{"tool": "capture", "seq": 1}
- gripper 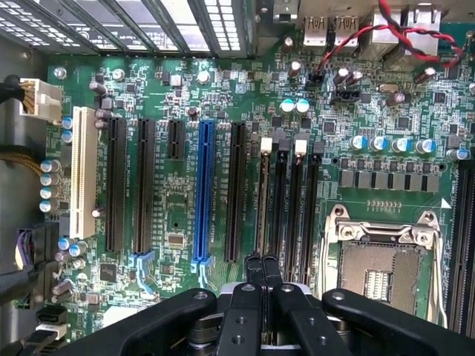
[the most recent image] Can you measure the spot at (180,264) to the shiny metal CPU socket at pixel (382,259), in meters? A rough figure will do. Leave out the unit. 0.13
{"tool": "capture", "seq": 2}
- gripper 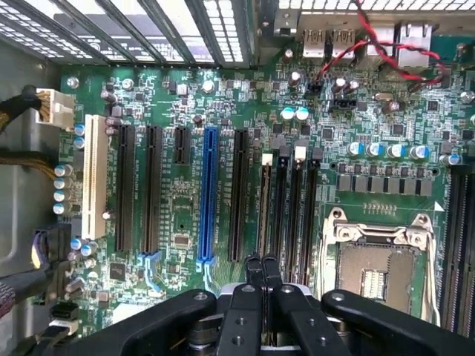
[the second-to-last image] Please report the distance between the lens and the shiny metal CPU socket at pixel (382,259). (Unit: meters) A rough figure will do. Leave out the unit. 0.19
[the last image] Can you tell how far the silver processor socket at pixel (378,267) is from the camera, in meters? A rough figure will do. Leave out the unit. 0.20
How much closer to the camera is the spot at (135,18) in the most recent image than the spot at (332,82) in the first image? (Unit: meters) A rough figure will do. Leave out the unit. 0.05
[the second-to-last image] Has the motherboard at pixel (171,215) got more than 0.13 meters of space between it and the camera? Yep
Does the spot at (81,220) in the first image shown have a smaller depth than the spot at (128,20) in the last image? Nope
